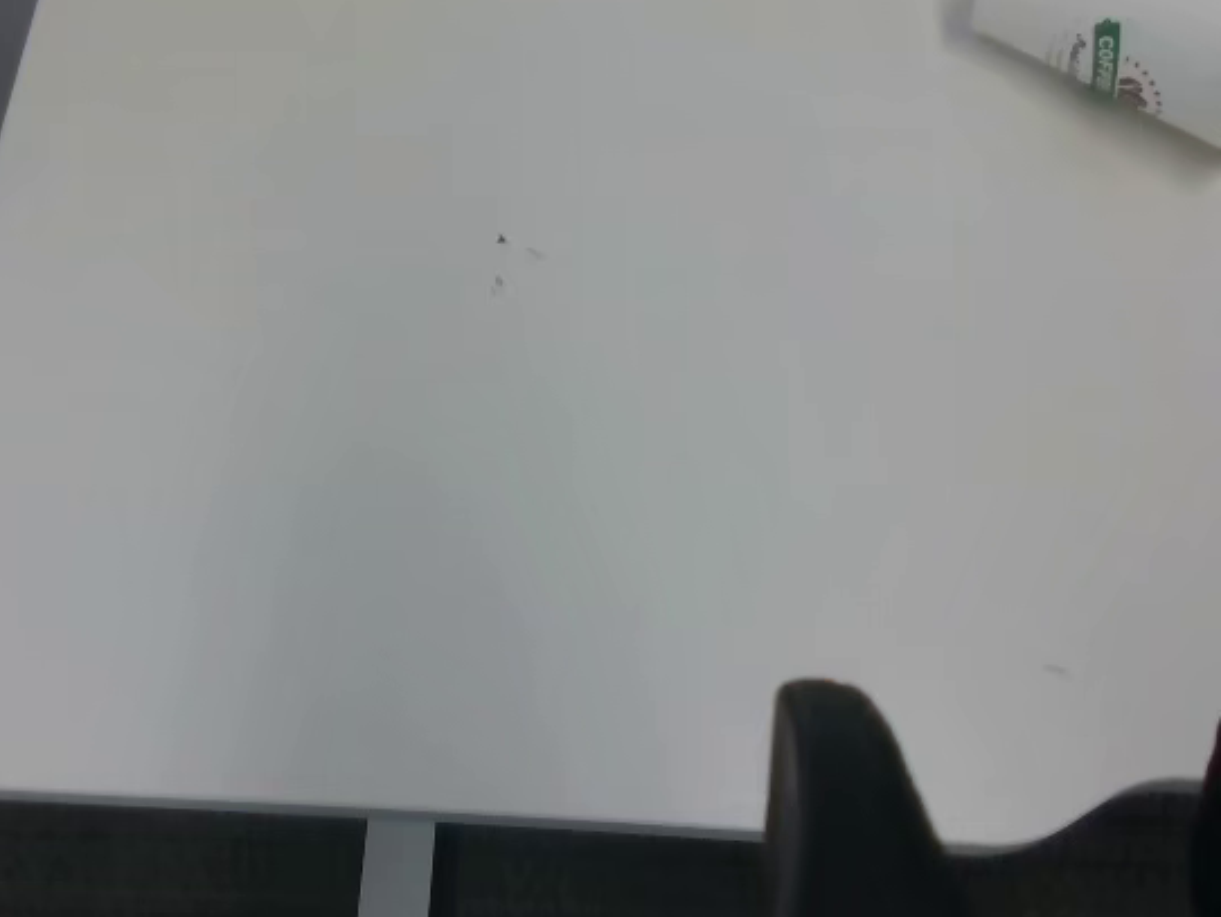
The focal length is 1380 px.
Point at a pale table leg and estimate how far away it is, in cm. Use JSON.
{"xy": [393, 911], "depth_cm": 126.9}
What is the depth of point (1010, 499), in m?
0.516
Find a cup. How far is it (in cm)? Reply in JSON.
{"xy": [1109, 23], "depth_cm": 56.2}
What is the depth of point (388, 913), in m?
1.268
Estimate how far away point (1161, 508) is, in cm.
51.3
